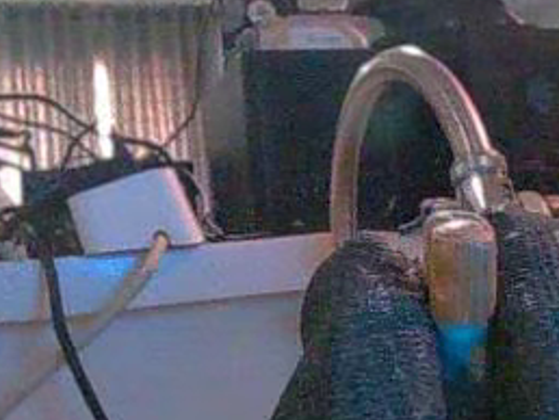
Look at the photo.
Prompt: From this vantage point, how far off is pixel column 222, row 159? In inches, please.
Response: I'd estimate 29.2 inches.

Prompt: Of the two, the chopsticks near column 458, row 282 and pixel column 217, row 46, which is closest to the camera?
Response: The chopsticks near column 458, row 282.

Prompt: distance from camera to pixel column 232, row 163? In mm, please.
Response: Around 711 millimeters.

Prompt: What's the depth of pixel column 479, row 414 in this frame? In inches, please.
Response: About 3.0 inches.

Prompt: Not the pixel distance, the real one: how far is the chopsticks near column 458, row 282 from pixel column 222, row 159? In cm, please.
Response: Straight line: 67.0 centimeters.

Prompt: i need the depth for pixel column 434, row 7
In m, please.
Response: The depth is 0.733 meters.

